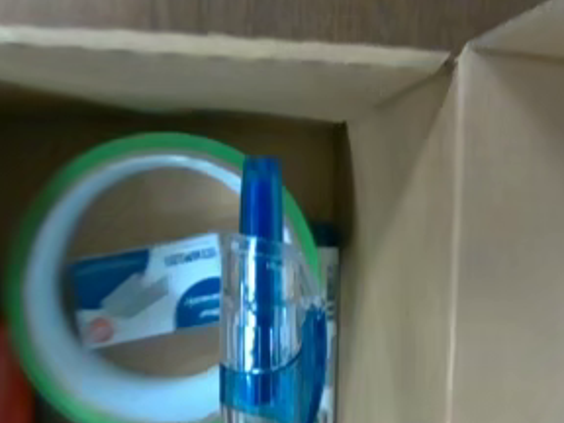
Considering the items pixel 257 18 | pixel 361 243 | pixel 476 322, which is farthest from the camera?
pixel 257 18

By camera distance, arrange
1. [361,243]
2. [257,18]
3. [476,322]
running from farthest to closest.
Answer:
[257,18], [361,243], [476,322]

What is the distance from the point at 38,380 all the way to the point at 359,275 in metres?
0.106

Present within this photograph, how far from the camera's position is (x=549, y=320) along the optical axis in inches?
5.83

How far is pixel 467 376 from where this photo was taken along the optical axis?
14.1cm

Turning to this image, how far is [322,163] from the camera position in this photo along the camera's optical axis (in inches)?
9.35

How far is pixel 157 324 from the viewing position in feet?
0.703

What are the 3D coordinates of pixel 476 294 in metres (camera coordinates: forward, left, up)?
(0.141, -0.043, -0.018)

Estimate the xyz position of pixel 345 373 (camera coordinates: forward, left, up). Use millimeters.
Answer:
(227, -23, -58)

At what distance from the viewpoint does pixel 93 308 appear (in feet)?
0.688

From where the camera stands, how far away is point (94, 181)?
0.597ft

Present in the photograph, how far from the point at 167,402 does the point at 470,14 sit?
0.181m

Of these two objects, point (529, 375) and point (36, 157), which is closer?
point (529, 375)

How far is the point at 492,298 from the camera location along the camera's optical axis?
142 mm

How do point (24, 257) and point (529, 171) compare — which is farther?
point (24, 257)

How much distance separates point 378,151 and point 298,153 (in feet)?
0.158

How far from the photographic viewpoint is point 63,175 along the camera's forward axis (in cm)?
17.6

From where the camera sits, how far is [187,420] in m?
0.184

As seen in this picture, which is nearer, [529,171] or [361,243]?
[529,171]

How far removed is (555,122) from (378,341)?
0.084m

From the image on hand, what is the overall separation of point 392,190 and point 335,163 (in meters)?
0.057

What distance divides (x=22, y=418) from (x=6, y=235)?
0.064m

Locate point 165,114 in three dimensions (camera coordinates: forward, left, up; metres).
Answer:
(0.219, 0.040, 0.033)
